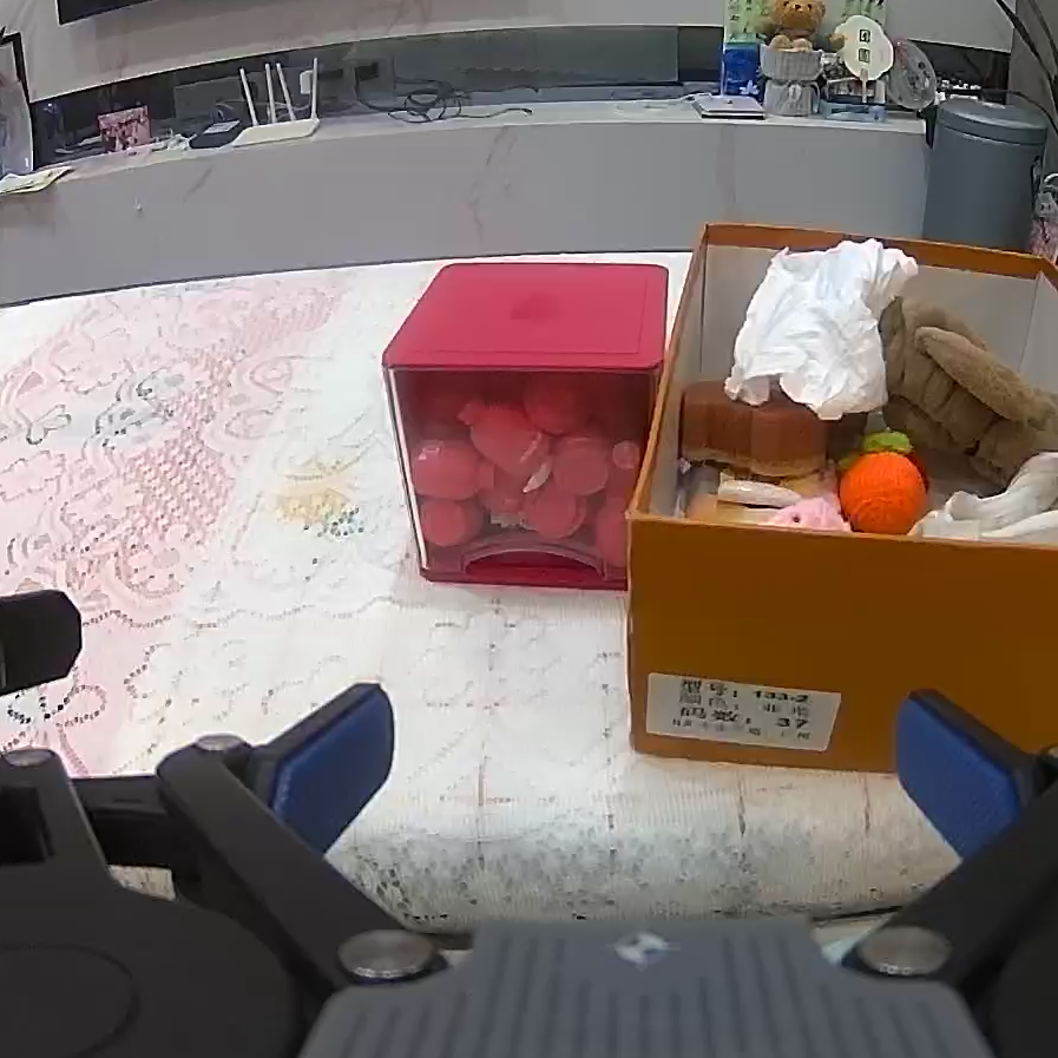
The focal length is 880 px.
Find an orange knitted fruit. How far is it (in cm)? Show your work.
Position in the image: (885, 490)
Edge pixels: (838, 481), (926, 481)
Span in the image = 926 - 838 = 88 px
Physical span ≈ 4.2 cm
Depth = focal length · physical span / span in the image = 880 · 4.2 / 88 = 42.0 cm
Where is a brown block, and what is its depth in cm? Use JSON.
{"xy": [756, 425], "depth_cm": 41.2}
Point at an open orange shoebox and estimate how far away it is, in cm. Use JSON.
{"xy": [909, 637], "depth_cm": 27.4}
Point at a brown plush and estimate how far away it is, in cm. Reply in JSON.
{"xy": [974, 395], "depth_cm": 38.6}
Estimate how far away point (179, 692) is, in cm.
33.6
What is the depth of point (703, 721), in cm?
30.7
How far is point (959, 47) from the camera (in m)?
1.859
